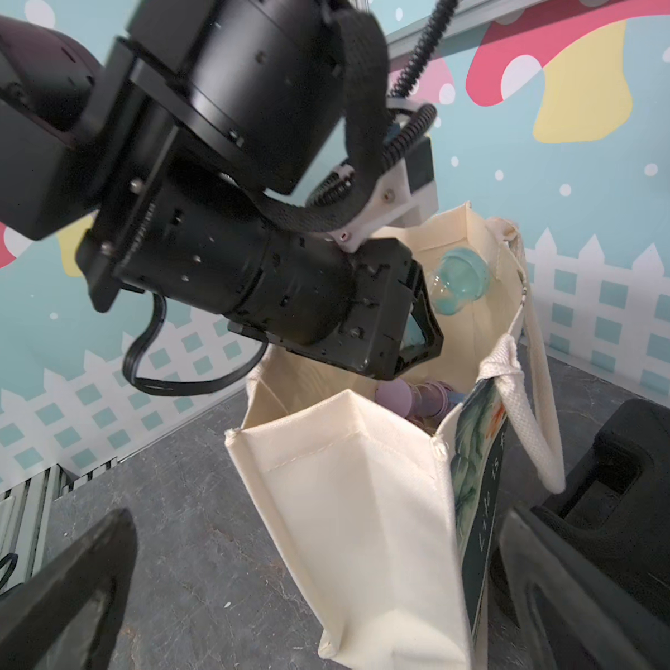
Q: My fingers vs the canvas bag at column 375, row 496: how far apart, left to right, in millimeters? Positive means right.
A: +32
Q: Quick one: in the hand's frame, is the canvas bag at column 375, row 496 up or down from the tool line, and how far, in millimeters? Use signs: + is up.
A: -100
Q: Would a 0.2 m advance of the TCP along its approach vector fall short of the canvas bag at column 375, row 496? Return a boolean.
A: False
